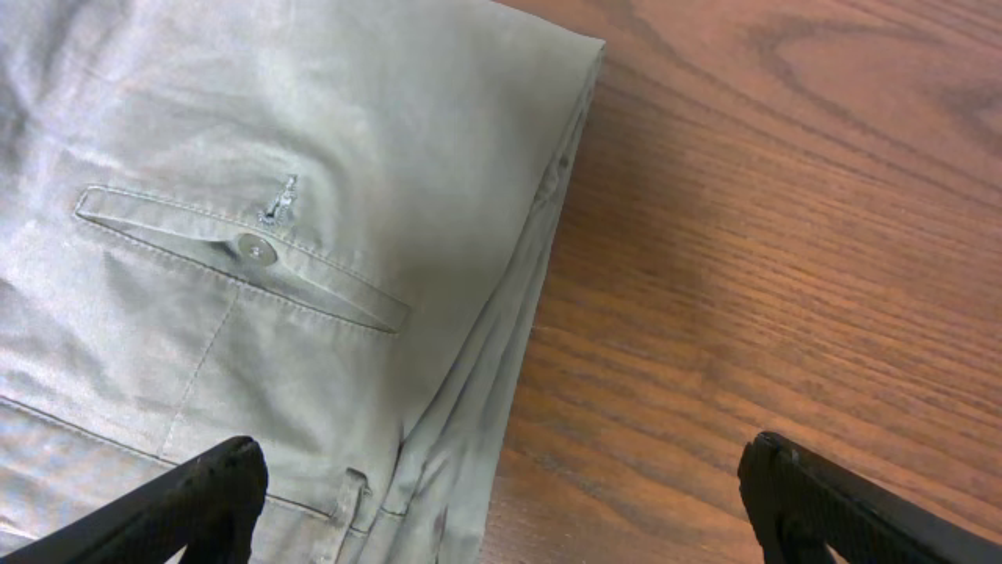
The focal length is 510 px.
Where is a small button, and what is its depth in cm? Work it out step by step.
Position in the image: (255, 249)
Endpoints: (239, 241), (276, 260)
Size in the image = sqrt((276 - 239)^2 + (260 - 241)^2) = 42 px
Real size ≈ 1.6 cm
Distance = focal length * real size / size in the image = 510 * 1.6 / 42 = 19.4 cm
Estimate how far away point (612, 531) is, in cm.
20.8
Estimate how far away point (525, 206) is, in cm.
21.0
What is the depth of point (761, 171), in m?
0.253
